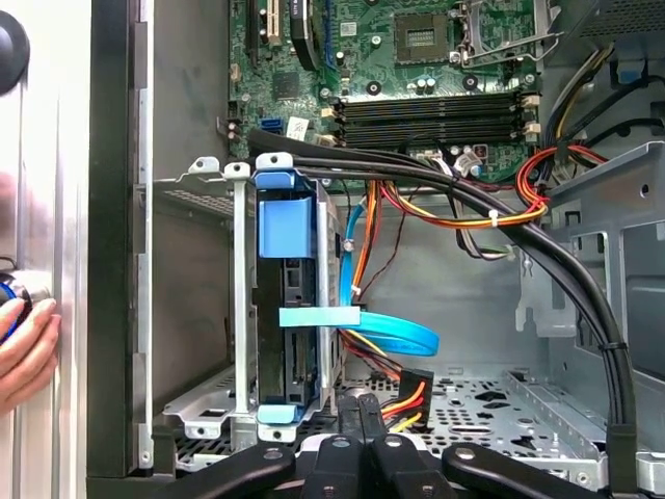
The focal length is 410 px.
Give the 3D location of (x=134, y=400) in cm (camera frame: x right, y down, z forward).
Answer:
(-8.8, 6.5, 18.0)

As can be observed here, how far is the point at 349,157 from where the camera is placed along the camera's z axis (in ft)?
0.846

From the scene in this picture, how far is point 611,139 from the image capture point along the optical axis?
31.2cm

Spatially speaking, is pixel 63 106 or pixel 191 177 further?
pixel 63 106

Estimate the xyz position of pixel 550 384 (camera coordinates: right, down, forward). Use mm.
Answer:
(159, 95, 298)

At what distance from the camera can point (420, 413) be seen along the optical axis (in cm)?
18.8

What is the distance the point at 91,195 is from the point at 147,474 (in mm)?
126

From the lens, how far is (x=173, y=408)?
0.200 m

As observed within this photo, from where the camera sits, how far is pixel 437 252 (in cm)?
33.3

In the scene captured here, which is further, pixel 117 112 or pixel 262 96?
pixel 262 96

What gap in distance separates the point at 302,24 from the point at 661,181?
22.0 cm

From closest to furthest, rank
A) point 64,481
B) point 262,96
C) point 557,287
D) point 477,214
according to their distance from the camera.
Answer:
point 557,287 < point 477,214 < point 262,96 < point 64,481

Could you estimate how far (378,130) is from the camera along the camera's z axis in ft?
1.047

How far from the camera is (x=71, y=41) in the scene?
38.4 centimetres

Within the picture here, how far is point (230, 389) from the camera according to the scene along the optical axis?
0.771 ft

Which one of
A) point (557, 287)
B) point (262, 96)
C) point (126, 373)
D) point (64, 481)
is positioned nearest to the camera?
point (126, 373)

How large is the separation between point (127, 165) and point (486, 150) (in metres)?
0.247

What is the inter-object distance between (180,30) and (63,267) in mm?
242

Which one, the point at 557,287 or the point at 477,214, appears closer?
the point at 557,287

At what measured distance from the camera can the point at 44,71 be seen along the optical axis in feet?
1.265

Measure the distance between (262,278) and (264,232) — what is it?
21 mm

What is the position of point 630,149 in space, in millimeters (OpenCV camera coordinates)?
(227, -80, 310)

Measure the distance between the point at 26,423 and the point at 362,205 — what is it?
14.34 inches
